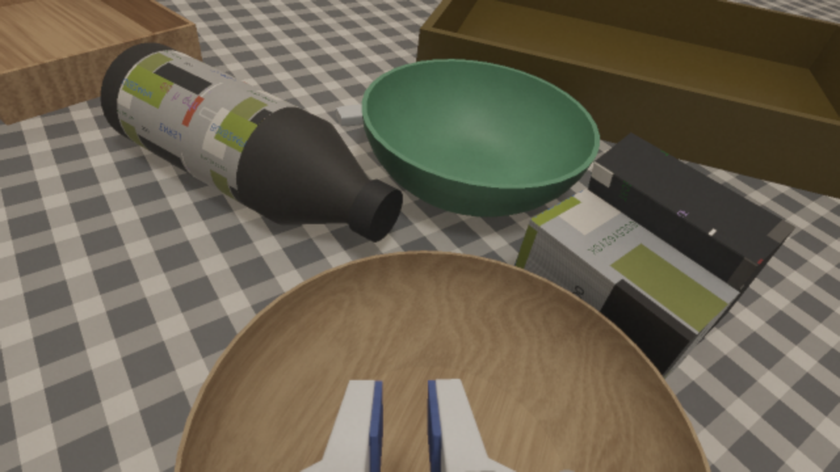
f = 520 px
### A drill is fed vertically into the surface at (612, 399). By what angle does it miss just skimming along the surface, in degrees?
37

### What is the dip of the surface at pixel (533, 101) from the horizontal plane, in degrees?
69

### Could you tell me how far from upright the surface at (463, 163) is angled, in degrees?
90

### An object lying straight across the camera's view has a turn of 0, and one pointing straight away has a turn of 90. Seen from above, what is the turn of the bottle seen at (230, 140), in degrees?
32

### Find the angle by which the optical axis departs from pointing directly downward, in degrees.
47

